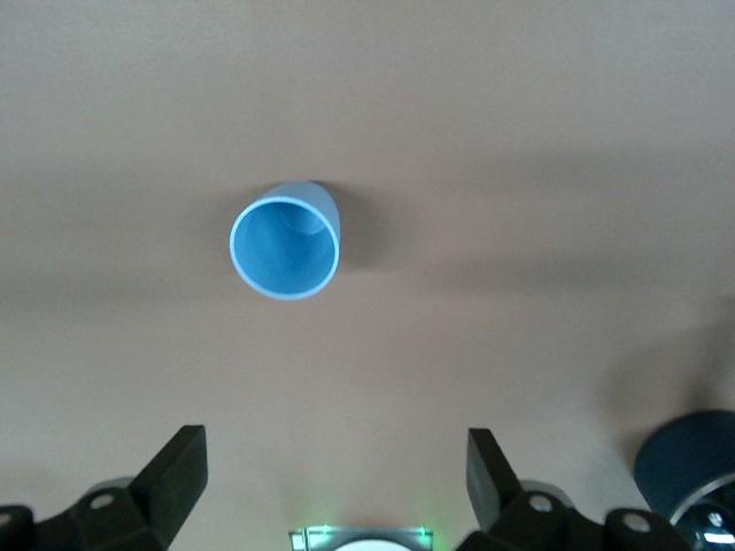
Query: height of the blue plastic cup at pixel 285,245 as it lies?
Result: 9.8 cm
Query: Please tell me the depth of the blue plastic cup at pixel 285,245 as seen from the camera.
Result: 40.4 cm
